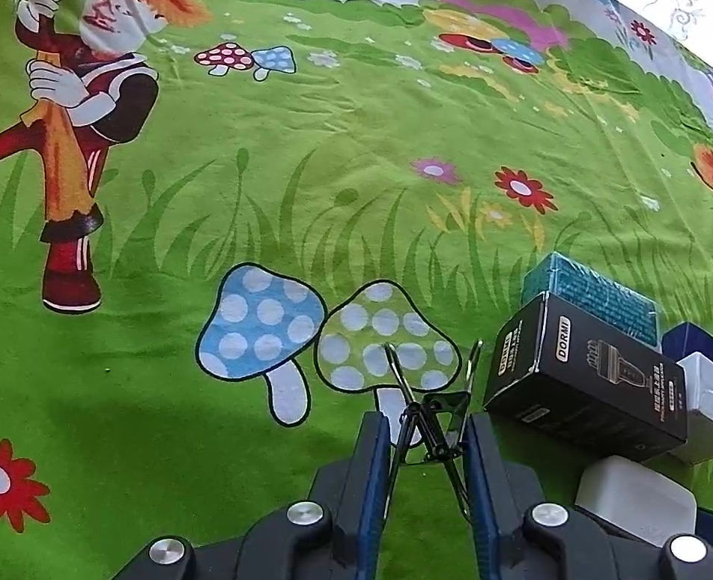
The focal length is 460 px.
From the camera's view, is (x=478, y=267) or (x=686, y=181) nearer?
(x=478, y=267)

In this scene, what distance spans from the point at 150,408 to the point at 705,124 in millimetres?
637

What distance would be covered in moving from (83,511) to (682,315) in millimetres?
326

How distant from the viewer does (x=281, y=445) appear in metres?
0.15

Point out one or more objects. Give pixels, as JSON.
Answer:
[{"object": "binder clip", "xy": [431, 423]}]

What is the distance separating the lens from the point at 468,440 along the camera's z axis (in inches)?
4.13

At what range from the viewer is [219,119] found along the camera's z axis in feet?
0.74

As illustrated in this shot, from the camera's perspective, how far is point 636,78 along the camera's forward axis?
414 mm

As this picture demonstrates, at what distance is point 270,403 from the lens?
0.16 m

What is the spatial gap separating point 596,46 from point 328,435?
49.9 centimetres

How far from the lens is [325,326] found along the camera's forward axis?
0.18 m

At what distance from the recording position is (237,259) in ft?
0.61

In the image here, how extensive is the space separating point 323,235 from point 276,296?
0.04 meters

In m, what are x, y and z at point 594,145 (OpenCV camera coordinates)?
(0.182, -0.116, 0.313)

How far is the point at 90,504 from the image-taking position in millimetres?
124

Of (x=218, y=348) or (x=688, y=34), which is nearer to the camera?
(x=218, y=348)

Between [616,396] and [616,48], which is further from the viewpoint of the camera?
[616,48]

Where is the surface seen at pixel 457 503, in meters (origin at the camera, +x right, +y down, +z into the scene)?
(0.035, 0.079, 0.154)
